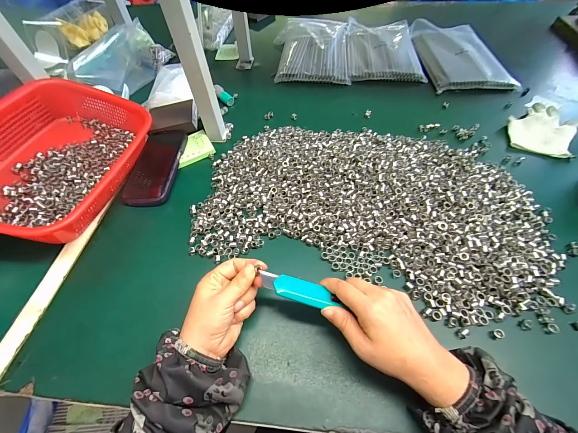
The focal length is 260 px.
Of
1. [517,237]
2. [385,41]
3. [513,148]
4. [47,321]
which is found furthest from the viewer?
[385,41]

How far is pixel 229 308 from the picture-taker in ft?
0.878

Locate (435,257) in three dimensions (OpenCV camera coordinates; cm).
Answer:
(19.4, 5.4, 34.4)

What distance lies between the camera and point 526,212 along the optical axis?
0.394 meters

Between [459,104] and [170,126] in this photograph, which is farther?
[459,104]

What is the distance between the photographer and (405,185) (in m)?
0.408

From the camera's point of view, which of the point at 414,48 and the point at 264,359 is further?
the point at 414,48

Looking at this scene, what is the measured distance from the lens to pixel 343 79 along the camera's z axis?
2.099ft

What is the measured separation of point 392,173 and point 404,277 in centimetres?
16.9

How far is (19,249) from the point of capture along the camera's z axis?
45.9 centimetres

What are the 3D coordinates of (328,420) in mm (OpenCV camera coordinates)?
(40, 205, 259)

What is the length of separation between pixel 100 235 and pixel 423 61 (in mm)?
825

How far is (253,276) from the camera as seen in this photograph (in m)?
0.283

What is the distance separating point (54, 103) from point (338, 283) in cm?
59.5

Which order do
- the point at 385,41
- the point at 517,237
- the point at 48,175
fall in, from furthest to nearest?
the point at 385,41 → the point at 48,175 → the point at 517,237

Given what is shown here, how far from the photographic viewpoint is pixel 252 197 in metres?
0.418

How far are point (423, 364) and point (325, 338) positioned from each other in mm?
113

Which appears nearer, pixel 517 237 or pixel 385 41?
pixel 517 237

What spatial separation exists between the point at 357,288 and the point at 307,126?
1.278 ft

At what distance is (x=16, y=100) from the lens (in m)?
0.427

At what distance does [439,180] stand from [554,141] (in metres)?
0.275

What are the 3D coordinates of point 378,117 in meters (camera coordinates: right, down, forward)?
(0.193, -0.213, 0.559)

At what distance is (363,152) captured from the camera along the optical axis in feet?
1.442
